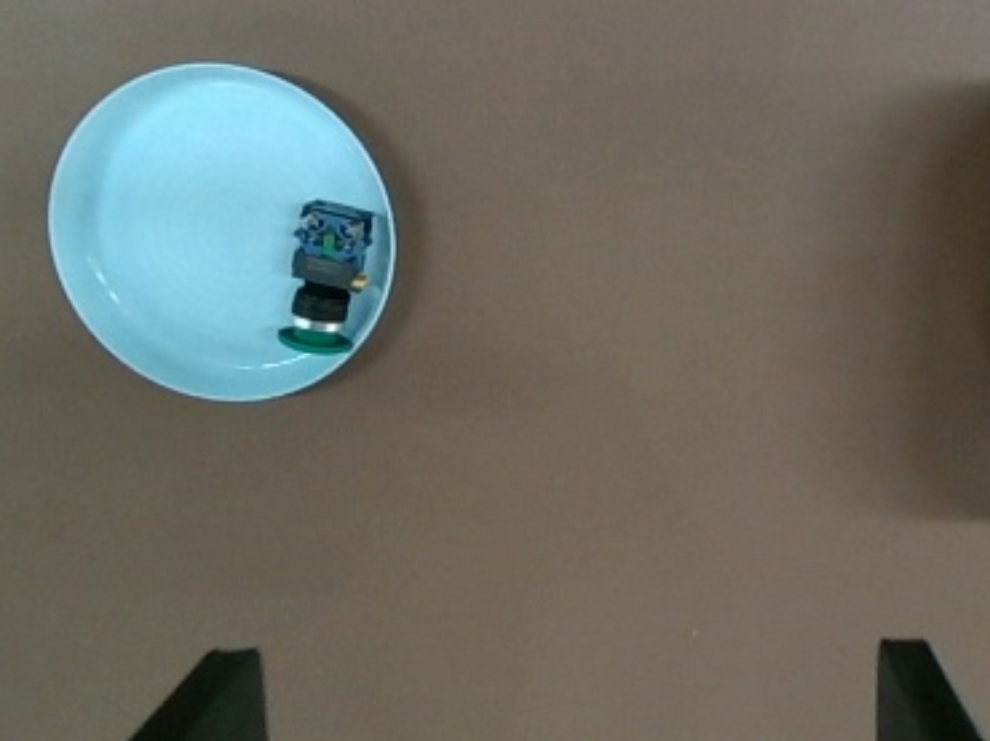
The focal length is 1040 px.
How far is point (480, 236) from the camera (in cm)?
57.4
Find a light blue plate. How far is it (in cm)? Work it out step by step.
Location: (185, 177)
Edges: (52, 232), (394, 232)
Span in the image = 394 - 52 = 342 px
Real span ≈ 18.4 cm
Depth = focal length × real span / span in the image = 1040 × 18.4 / 342 = 56.0 cm
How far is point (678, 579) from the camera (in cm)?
62.5
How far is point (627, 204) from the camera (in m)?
0.571
